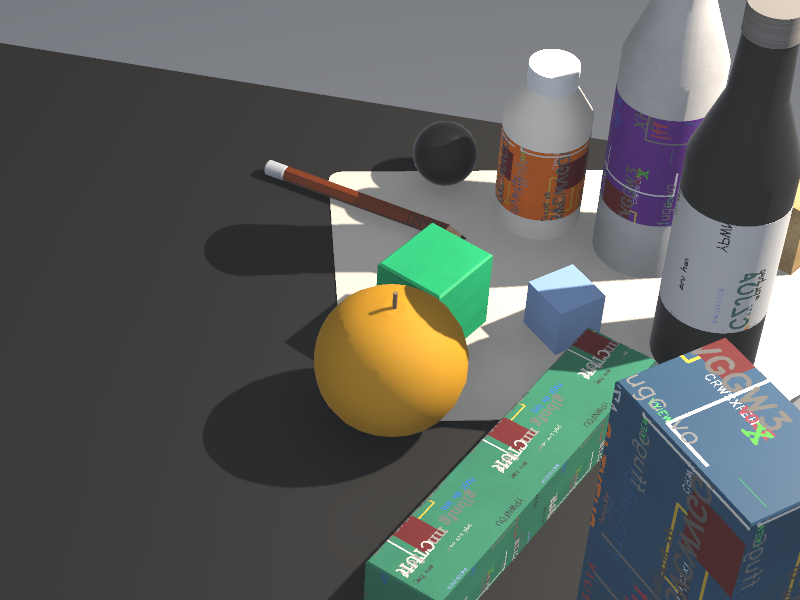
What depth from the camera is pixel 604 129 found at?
102.25 inches

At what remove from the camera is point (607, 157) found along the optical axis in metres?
1.062

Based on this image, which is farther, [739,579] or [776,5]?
[776,5]

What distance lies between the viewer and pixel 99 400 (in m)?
0.994

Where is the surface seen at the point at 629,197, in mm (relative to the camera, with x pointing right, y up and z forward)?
(131, 59, 1055)

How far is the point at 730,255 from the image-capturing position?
3.151ft

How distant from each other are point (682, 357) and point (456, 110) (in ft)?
6.027

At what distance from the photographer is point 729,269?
96.7 cm

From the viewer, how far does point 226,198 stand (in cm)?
112.6

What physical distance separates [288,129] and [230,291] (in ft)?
0.522

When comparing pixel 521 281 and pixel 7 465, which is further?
pixel 521 281

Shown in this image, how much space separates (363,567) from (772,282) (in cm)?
27.1

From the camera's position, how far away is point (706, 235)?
37.73 inches

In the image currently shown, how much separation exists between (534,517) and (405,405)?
0.283 feet

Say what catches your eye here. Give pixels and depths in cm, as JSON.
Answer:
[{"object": "pencil", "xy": [353, 197], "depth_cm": 111.9}]

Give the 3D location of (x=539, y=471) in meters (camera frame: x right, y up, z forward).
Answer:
(0.070, -0.085, 0.921)

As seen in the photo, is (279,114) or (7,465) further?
(279,114)

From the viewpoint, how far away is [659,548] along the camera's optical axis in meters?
0.800
